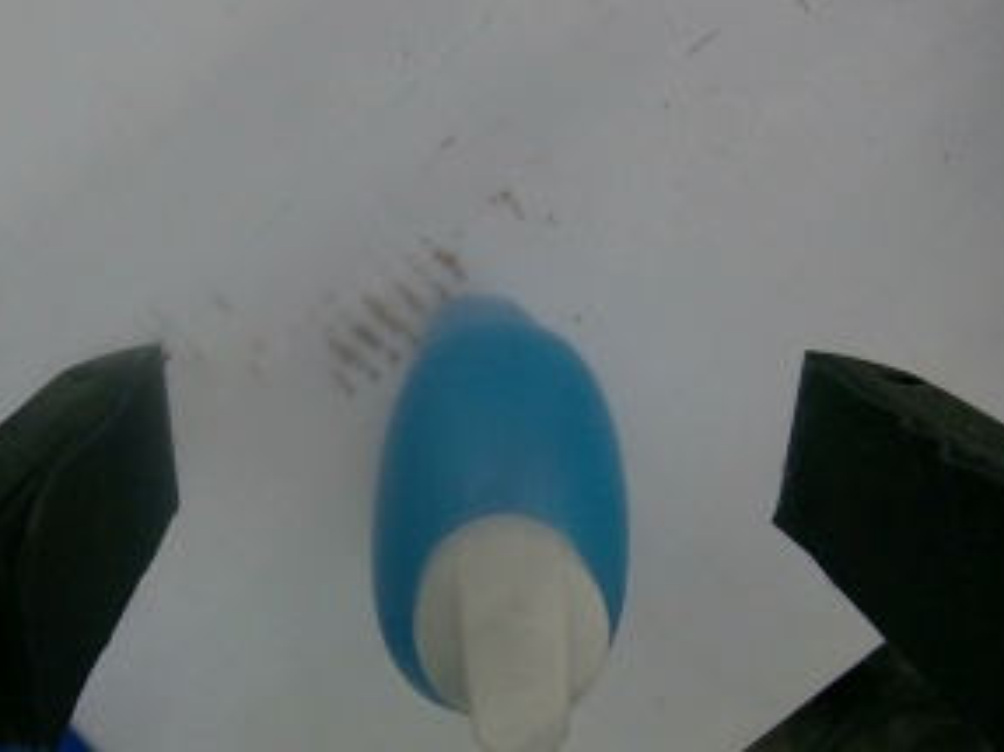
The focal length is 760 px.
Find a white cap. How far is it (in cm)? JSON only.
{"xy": [508, 610], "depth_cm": 12.0}
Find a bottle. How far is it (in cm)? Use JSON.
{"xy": [498, 515], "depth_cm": 13.6}
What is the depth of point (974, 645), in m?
0.071
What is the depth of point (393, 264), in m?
0.309
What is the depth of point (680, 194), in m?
0.301
